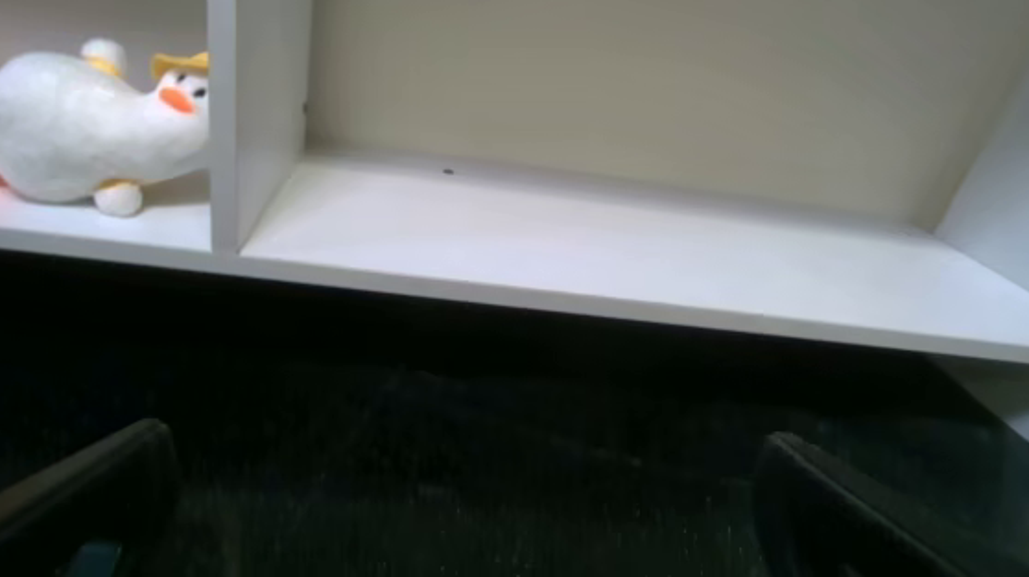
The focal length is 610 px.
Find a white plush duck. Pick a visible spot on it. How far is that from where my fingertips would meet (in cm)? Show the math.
Where the fingertips would meet: pixel (467, 436), depth ≈ 9.9 cm
White plush duck: pixel (89, 137), depth ≈ 31.7 cm
Ahead = object depth - fingertip depth = 31.7 - 9.9 = 21.8 cm
Right of the fingertips ≈ -19.9 cm
Down from the fingertips ≈ -9.1 cm
Total distance = √(ahead² + right² + down²) = √(21.8² + (-19.9)² + (-9.1)²) = 30.9 cm
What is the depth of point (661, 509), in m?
0.32
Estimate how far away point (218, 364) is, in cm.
36.6
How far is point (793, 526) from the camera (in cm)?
8.5
